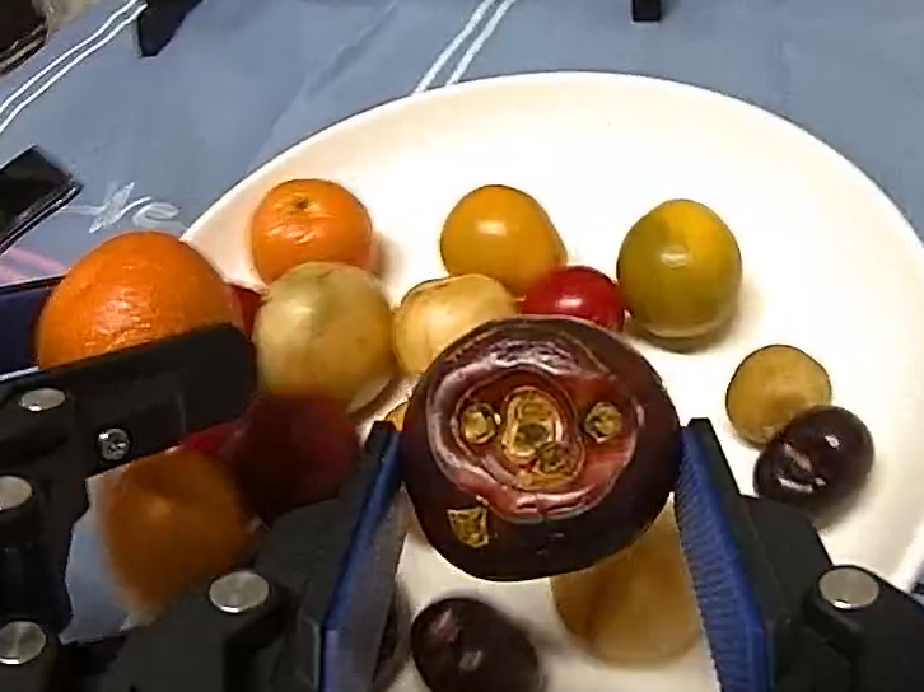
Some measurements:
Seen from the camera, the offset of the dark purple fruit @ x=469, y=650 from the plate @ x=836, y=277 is 11 centimetres to the left, 7 centimetres down and 8 centimetres back.
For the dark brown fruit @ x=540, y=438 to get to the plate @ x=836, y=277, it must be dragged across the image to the right.
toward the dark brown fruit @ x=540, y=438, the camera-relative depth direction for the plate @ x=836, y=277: closer
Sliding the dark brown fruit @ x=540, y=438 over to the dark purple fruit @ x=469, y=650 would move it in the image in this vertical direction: down.
